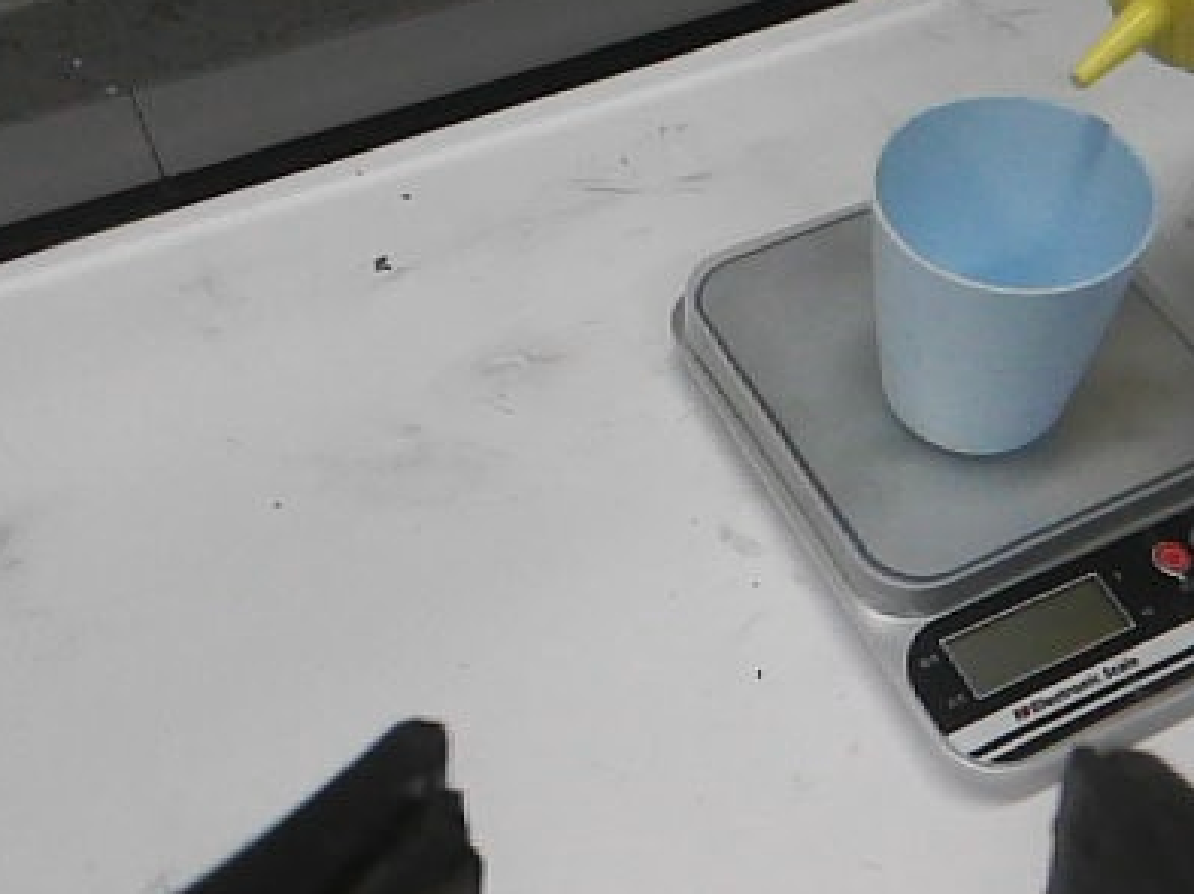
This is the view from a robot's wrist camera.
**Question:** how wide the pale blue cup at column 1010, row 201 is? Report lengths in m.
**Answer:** 0.067 m

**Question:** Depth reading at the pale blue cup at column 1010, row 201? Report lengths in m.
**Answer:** 0.430 m

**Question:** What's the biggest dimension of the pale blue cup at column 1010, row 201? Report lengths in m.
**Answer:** 0.099 m

